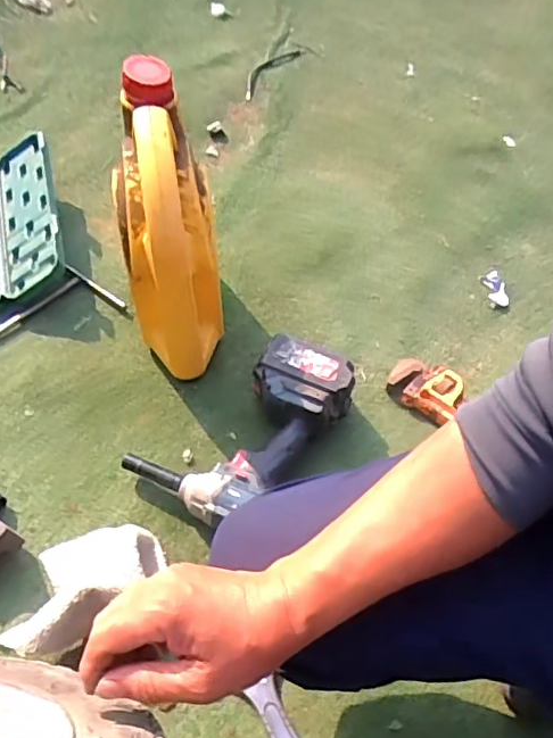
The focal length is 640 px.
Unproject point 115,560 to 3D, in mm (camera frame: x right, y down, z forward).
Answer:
(-172, 208, 683)

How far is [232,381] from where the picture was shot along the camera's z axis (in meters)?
0.867

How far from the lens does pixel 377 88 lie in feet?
4.348

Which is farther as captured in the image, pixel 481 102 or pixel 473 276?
pixel 481 102

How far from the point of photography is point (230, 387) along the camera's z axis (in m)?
0.865

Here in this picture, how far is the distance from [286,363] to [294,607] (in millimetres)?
432

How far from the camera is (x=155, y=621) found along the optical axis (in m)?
0.382

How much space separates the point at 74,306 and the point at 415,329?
0.493 metres

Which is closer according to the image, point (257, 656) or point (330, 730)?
point (257, 656)

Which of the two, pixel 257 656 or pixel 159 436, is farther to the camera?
pixel 159 436

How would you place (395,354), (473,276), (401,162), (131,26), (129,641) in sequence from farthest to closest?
(131,26) > (401,162) > (473,276) > (395,354) > (129,641)

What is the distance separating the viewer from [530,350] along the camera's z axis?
0.389 metres

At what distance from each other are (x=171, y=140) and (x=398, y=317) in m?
0.402

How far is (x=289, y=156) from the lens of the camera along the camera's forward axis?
119.0 cm

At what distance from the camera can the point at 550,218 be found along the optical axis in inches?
43.55

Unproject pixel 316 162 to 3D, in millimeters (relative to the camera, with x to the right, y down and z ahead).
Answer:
(76, -361, 1188)

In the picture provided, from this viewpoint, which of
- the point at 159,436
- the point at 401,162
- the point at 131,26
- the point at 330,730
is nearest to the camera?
the point at 330,730

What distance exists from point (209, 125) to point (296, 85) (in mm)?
200

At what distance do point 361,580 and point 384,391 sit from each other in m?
0.499

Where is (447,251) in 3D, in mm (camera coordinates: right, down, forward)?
(281, -187, 1049)

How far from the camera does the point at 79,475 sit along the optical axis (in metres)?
0.794

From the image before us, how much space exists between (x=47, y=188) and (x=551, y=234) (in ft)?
2.646

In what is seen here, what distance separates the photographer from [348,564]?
401 millimetres
